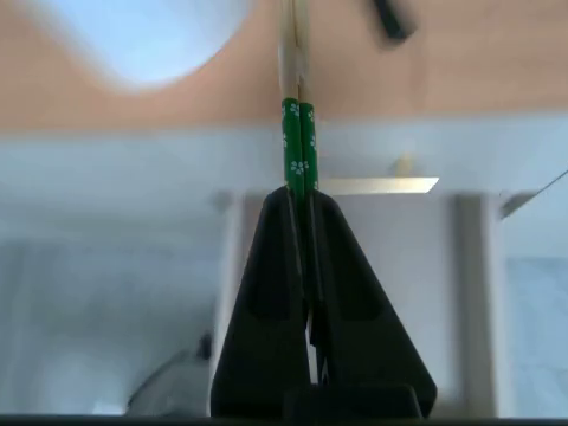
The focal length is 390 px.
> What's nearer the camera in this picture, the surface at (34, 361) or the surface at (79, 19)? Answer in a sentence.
The surface at (79, 19) is in front.
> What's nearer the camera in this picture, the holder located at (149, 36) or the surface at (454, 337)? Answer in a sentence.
The holder located at (149, 36) is in front.
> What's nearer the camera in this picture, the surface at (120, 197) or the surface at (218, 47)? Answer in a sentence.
The surface at (218, 47) is in front.
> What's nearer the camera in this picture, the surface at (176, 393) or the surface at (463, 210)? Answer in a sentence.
The surface at (463, 210) is in front.
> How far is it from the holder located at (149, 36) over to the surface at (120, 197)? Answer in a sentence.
It comes to 33.5 cm.
